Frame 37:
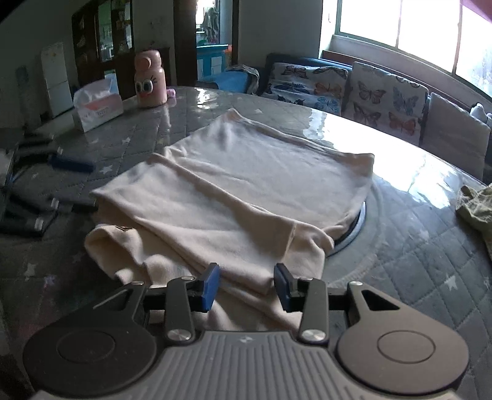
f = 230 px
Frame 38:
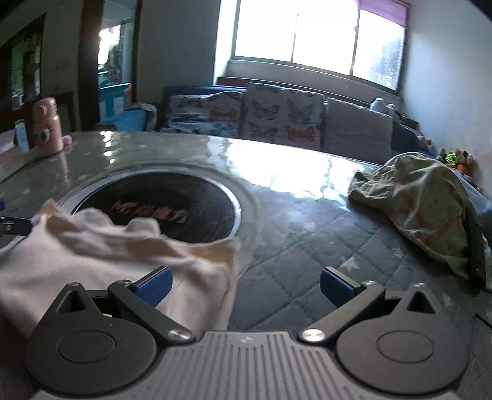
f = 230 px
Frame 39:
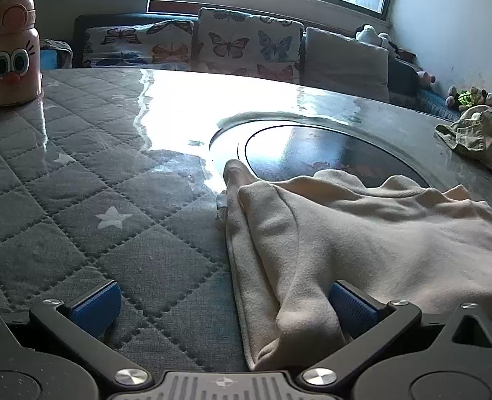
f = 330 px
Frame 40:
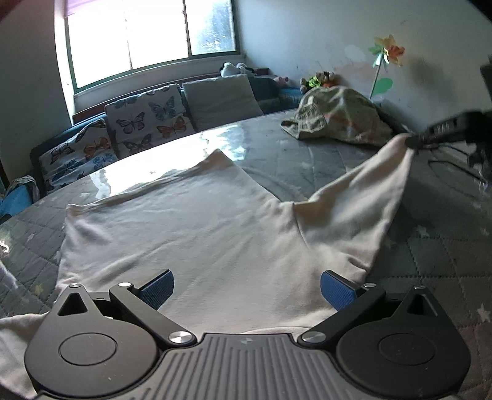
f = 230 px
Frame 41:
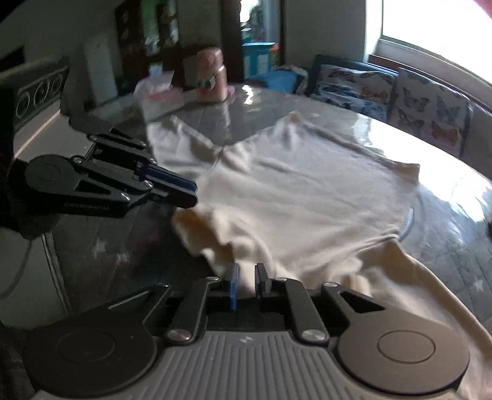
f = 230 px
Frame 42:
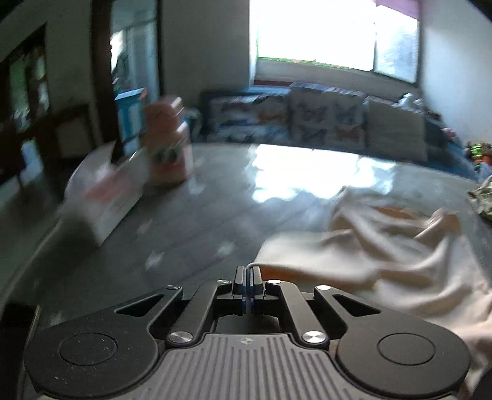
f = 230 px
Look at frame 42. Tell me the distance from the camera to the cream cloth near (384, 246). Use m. Its depth is about 0.268 m.
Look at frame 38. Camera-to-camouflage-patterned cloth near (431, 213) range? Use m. 0.255 m, roughly.
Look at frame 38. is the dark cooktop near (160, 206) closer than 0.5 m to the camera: Yes
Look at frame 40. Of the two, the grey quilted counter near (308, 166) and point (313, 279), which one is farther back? Probably the grey quilted counter near (308, 166).
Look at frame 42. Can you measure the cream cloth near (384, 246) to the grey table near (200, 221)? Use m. 0.255 m
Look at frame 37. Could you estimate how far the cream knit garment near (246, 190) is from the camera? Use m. Around 0.264 m.
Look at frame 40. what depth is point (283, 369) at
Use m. That's 0.048 m.
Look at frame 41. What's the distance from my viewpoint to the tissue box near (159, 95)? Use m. About 0.487 m from the camera.
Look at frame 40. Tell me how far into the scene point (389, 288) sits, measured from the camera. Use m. Approximately 0.159 m.
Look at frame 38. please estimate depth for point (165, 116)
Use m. 1.654 m or so.
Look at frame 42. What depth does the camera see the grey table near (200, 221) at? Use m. Roughly 0.309 m.
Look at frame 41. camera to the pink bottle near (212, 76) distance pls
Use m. About 0.500 m.
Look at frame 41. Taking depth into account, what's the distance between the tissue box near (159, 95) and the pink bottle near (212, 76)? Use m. ~0.140 m
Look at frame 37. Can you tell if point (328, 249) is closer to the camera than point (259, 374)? No
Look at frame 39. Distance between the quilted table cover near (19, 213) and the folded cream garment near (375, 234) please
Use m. Approximately 0.238 m.
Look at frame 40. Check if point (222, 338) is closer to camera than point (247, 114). Yes
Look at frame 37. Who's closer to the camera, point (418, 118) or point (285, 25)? Point (418, 118), I think.
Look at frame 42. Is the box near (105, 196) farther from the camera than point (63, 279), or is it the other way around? The box near (105, 196) is further.
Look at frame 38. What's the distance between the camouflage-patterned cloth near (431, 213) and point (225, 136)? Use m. Roughly 1.444 m.
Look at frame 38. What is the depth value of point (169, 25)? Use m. Its depth is about 1.417 m.
